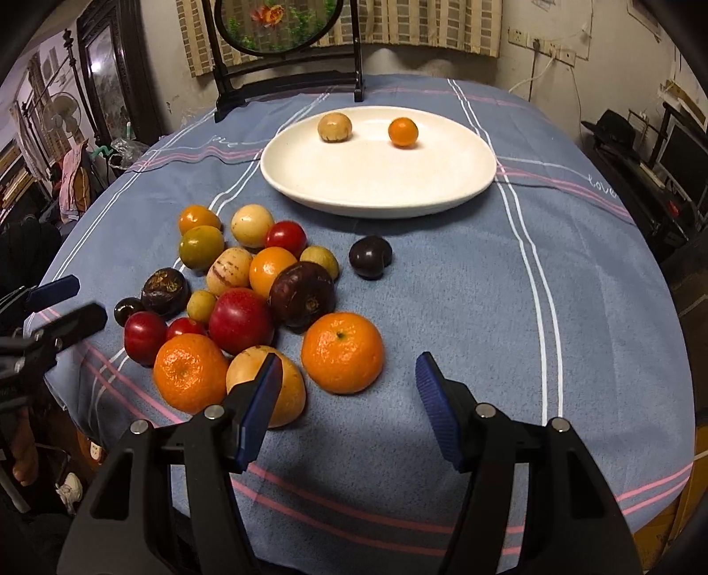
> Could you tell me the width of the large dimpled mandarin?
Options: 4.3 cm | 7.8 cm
4.3 cm
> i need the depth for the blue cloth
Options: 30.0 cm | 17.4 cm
17.4 cm
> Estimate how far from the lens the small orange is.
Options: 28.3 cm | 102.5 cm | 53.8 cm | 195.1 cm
28.3 cm
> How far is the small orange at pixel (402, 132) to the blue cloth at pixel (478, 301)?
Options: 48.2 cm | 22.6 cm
22.6 cm
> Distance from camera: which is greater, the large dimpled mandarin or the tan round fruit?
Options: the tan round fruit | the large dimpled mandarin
the tan round fruit
